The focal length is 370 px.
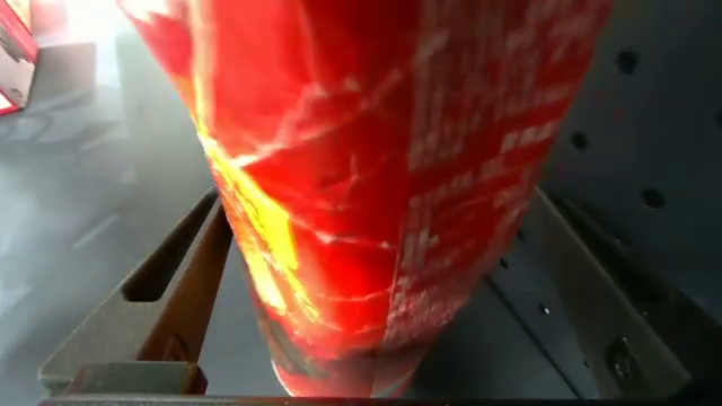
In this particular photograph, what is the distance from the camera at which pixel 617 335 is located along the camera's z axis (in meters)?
0.08

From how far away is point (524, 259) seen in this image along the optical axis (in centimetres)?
16.6

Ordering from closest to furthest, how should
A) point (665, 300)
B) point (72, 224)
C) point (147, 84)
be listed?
point (665, 300), point (72, 224), point (147, 84)

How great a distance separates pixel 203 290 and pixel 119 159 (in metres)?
0.21

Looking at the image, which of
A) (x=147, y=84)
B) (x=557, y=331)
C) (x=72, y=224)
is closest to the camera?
(x=557, y=331)

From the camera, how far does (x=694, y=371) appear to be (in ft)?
0.21

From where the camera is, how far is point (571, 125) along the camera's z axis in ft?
0.38

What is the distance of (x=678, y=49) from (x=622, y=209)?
0.153ft

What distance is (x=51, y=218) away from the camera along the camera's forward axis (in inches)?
8.65

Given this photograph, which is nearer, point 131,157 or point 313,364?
point 313,364

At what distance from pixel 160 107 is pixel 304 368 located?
0.840 feet

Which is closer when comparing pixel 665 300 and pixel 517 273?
pixel 665 300

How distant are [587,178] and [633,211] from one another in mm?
17

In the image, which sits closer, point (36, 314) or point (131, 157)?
point (36, 314)

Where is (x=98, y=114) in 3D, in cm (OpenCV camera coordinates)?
(-19.9, -6.8, 28.0)

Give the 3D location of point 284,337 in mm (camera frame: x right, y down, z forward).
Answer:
(-20, 36, 98)

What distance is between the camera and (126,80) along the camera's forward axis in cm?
30.7

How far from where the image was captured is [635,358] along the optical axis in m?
0.07

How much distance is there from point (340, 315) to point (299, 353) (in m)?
0.03

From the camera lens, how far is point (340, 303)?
77mm

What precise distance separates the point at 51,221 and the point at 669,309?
286 mm

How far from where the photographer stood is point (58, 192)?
23.2 cm

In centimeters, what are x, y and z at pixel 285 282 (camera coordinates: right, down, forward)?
(-1.5, 1.6, 7.6)
